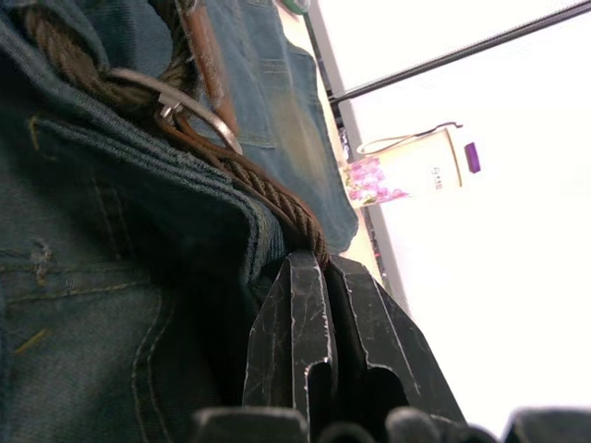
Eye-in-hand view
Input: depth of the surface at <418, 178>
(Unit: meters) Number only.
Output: 0.467
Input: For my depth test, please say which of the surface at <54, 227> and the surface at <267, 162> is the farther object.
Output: surface at <267, 162>
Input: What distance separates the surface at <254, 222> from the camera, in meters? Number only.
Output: 0.088
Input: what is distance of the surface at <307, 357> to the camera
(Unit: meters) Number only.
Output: 0.057
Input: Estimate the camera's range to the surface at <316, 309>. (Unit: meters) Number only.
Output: 0.066
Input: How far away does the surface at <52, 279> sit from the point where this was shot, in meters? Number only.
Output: 0.103
